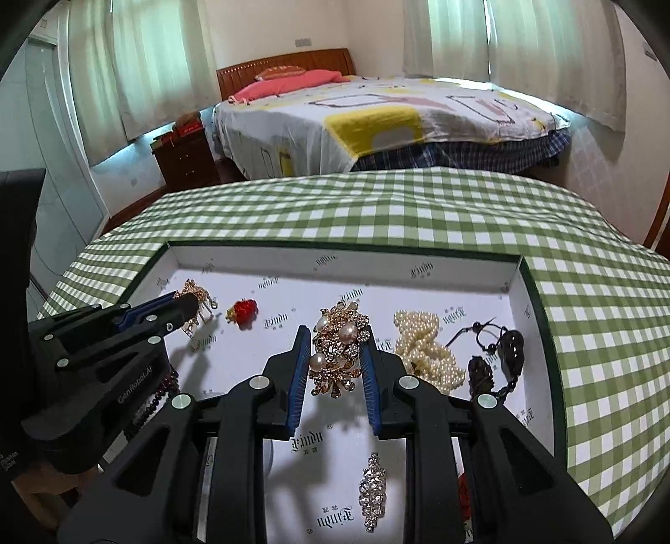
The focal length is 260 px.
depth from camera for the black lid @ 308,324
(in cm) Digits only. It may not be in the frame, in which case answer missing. missing
Which is further off, the point at 540,257 or the point at 318,122? point at 318,122
At which pixel can you see the tablecloth, and how far away, in cm? It may not be in the frame, in which case answer missing. 418,209, 25.2 cm
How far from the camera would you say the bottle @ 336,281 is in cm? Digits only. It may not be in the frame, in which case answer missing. missing
